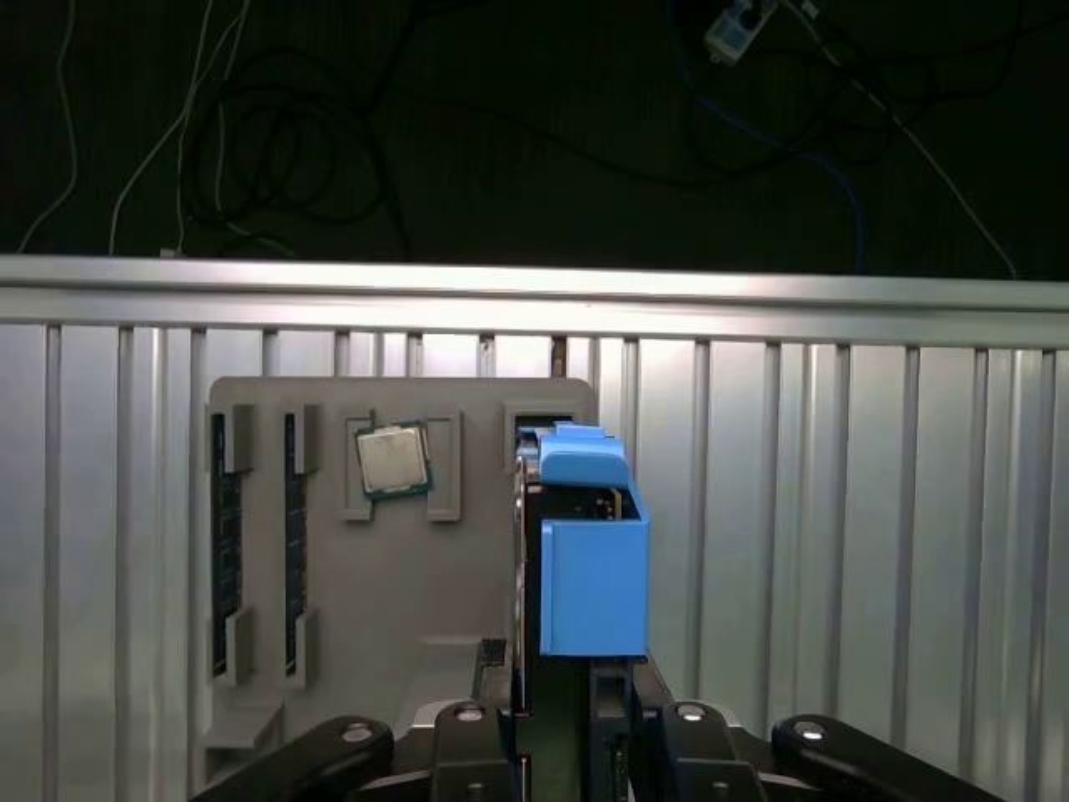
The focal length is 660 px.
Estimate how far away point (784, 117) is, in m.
1.183
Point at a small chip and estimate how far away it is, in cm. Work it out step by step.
Position in the image: (395, 460)
Edge pixels: (389, 427), (397, 493)
Span in the image = sqrt((397 - 389)^2 + (493 - 427)^2) = 66 px
True span: about 3.5 cm
Distance = focal length * true span / span in the image = 660 * 3.5 / 66 = 35.0 cm
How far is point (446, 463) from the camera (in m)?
0.348
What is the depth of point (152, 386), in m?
0.361
